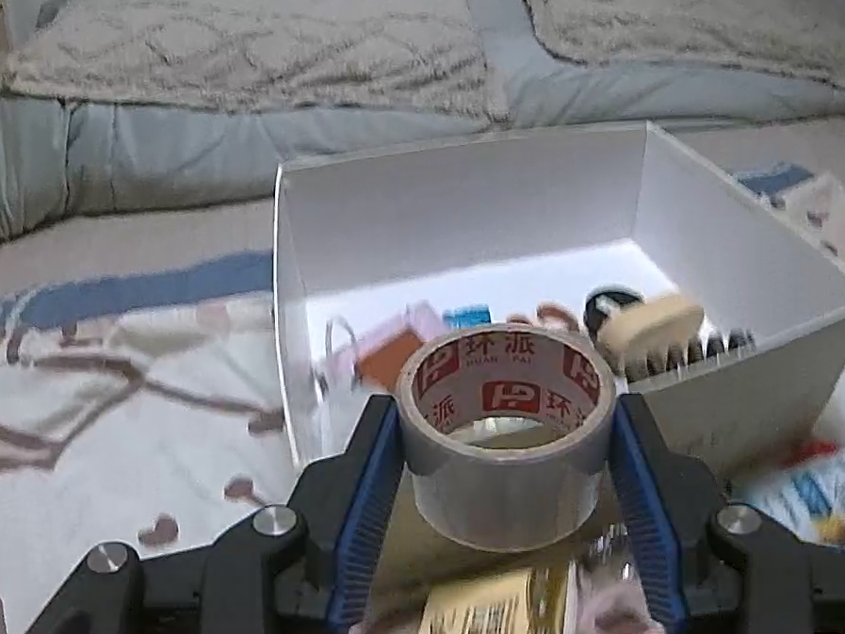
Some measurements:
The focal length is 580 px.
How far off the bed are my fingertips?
about 16.9 cm
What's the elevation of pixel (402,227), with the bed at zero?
about 5.7 cm
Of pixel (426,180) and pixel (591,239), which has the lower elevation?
pixel (591,239)
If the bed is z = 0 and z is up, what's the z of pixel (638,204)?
about 4.6 cm
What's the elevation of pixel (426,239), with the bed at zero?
about 4.3 cm
